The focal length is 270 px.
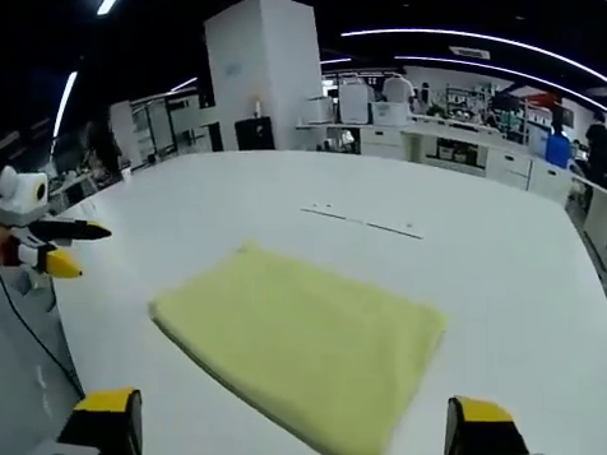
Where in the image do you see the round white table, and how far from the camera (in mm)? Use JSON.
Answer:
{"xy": [505, 277], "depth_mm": 362}

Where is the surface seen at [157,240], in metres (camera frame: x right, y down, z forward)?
(-0.350, 0.020, 0.581)

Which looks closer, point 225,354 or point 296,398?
point 296,398

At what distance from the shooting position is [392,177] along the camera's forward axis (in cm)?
85.0

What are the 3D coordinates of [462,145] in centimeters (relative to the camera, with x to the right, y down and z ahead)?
(283.8, -157.8, 411.6)

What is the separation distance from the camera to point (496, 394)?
0.628 ft

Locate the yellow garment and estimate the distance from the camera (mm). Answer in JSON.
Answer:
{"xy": [301, 347], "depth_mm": 285}

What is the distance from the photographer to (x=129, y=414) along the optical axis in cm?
6.2

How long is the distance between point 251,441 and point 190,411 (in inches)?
2.99

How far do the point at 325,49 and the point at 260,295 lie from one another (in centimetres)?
685.4

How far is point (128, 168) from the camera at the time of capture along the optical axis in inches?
58.58

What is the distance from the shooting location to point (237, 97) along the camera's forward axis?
286.7 cm

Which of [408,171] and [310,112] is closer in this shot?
[408,171]

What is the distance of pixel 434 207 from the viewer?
0.624 meters

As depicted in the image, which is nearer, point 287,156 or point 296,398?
point 296,398

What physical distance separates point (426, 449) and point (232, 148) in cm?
342.3

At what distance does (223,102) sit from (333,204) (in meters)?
2.970

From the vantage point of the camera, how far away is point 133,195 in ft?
3.425

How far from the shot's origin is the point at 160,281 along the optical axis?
1.402ft
